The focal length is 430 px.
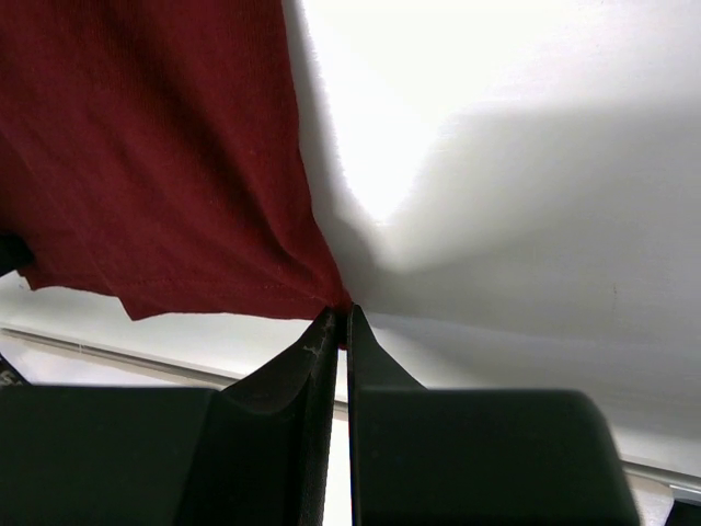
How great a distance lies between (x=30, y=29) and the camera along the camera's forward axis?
0.415 feet

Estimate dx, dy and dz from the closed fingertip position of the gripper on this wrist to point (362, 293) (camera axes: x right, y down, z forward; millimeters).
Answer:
(6, -7, 2)

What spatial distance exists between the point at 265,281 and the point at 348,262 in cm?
3.4

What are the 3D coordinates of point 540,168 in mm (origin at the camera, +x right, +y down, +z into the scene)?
(44, -22, 104)

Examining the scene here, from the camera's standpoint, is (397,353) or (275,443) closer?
(275,443)

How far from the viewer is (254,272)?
15.6cm

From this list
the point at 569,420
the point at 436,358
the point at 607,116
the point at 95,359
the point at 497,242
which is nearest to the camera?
the point at 569,420

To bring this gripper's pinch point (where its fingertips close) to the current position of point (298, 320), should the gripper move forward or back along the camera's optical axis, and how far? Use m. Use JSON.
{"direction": "forward", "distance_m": 0.022}

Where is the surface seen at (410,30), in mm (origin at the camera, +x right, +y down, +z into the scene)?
(11, -52, 97)

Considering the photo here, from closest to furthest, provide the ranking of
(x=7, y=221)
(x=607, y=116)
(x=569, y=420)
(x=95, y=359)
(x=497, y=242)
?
(x=569, y=420)
(x=607, y=116)
(x=497, y=242)
(x=7, y=221)
(x=95, y=359)

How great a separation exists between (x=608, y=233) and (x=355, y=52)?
0.253 ft

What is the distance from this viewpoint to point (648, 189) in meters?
0.097

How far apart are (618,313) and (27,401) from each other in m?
0.130

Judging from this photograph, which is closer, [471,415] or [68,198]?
[471,415]

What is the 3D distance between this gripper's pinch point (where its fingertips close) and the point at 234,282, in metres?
0.046

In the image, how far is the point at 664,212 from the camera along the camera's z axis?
0.099 metres

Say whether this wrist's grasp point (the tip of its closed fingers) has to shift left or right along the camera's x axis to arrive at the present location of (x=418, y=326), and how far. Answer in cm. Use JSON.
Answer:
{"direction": "right", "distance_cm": 2.6}

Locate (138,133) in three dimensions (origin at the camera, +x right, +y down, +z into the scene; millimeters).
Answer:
(-69, -40, 133)

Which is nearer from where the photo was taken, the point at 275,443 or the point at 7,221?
the point at 275,443

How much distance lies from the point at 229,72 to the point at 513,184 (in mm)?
79

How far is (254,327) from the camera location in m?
0.187

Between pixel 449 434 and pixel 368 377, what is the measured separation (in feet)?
0.178

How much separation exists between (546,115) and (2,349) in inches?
15.11

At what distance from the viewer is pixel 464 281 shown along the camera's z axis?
132mm

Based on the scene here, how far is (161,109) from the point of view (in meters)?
0.126

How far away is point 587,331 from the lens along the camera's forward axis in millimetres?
126

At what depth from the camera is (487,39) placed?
0.092 meters
